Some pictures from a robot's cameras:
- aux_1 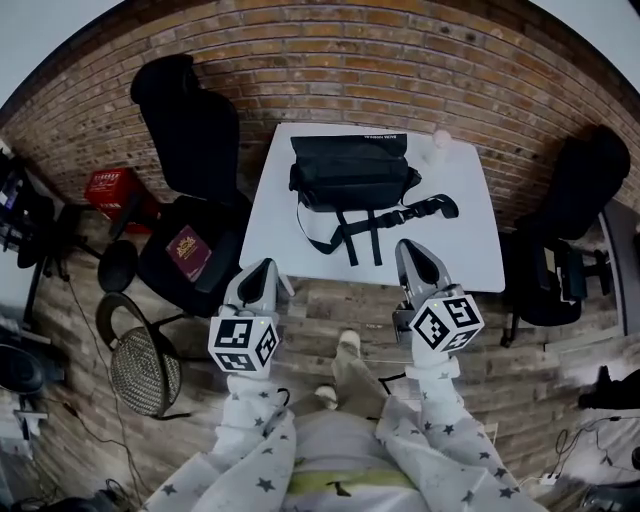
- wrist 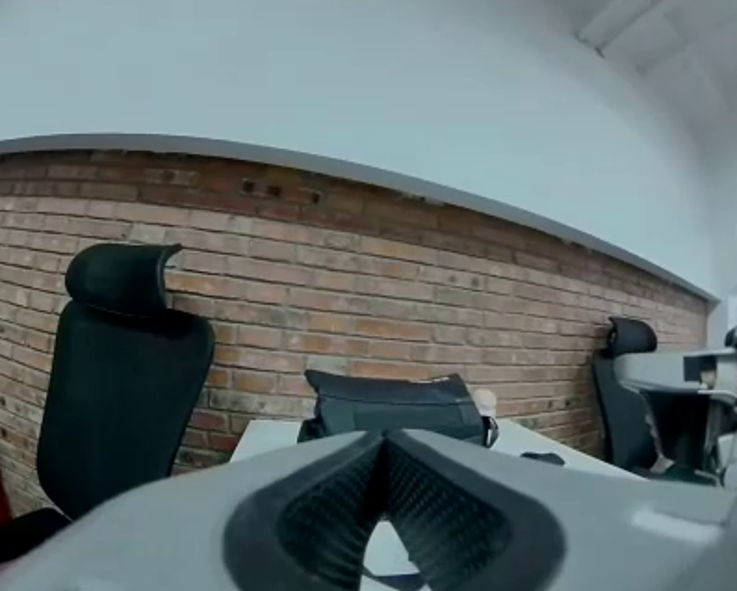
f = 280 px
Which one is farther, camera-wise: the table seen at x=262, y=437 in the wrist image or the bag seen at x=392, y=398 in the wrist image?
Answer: table
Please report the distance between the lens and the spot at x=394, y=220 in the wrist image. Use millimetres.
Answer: 822
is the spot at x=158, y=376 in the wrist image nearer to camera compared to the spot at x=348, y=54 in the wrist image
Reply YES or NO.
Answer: YES
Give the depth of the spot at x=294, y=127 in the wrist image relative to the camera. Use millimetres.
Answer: 634
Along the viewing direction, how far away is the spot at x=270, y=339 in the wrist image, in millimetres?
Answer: 717
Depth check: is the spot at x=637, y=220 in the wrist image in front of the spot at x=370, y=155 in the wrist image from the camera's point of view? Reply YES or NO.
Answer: NO
